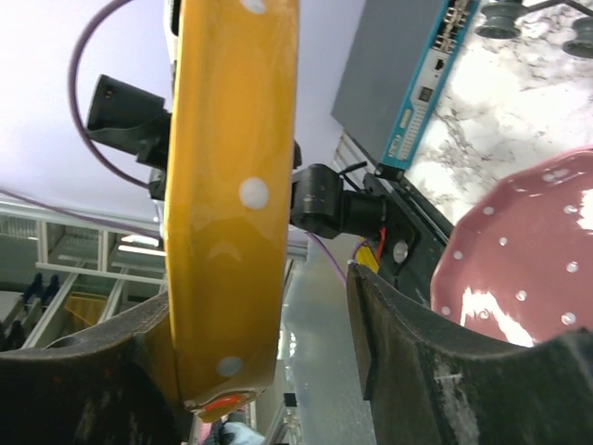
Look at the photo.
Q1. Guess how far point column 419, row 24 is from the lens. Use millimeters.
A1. Looks like 445mm.

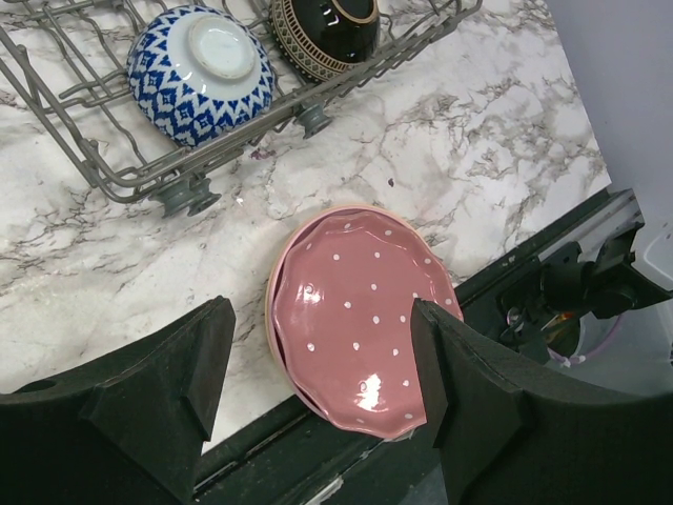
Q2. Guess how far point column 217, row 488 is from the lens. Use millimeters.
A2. Looks like 323mm.

